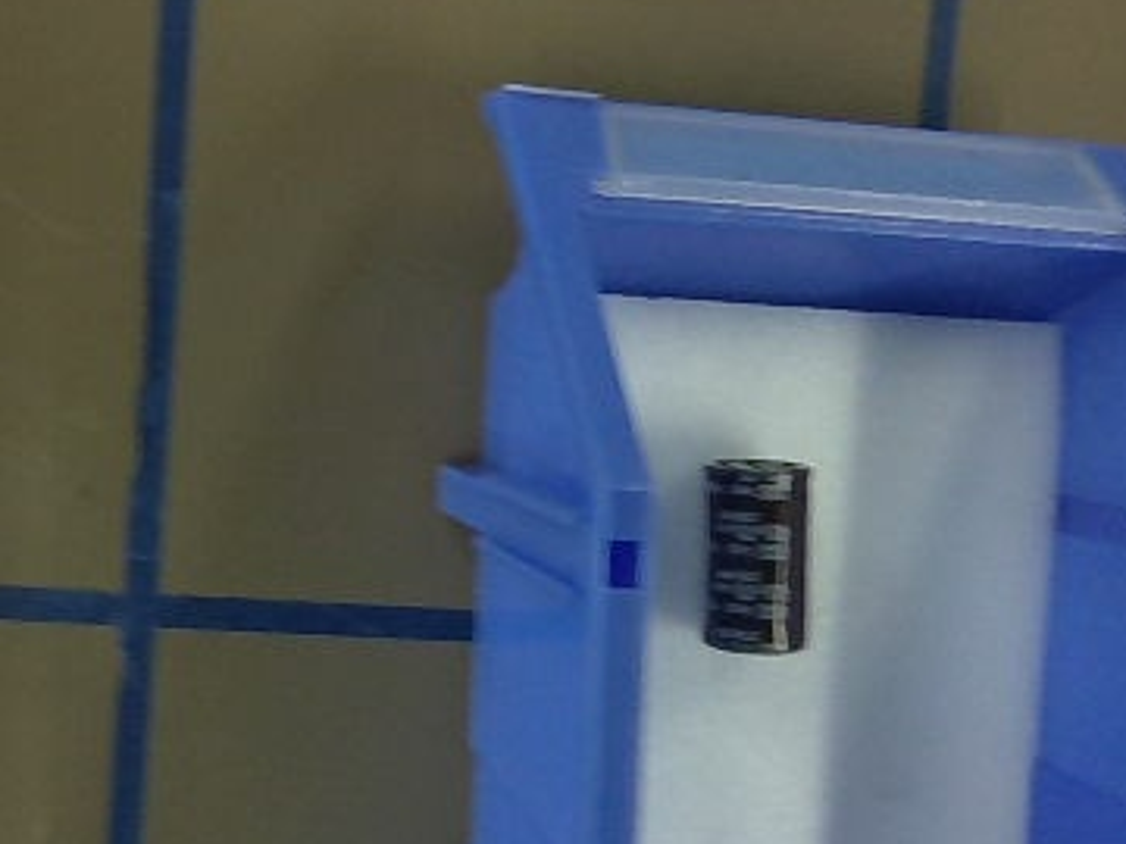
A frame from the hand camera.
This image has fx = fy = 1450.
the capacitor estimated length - 2.3 inches
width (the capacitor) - 1.2 inches
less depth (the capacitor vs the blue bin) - the blue bin
